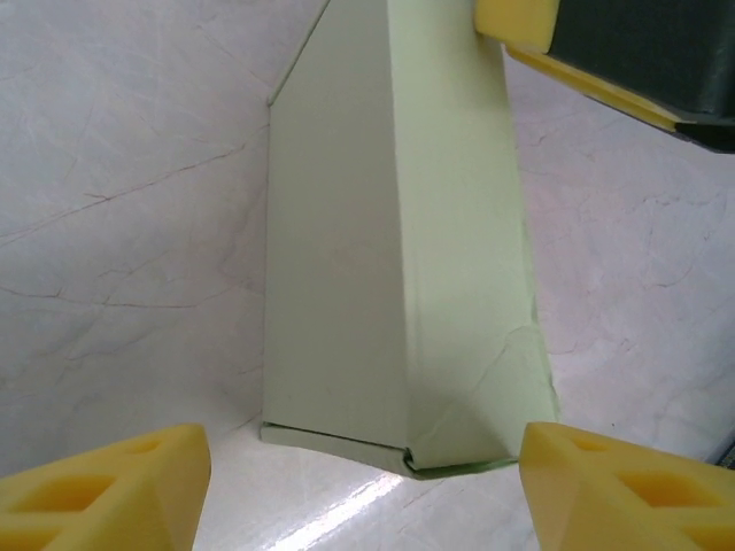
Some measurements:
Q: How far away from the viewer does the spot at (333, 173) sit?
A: 13.6cm
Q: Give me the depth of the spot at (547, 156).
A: 30.2cm
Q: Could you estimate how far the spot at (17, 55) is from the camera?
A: 16.4cm
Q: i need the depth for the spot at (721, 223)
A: 40.3cm
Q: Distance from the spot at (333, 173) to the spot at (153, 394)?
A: 10.1cm
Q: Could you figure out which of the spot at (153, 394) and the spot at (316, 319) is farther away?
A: The spot at (153, 394)
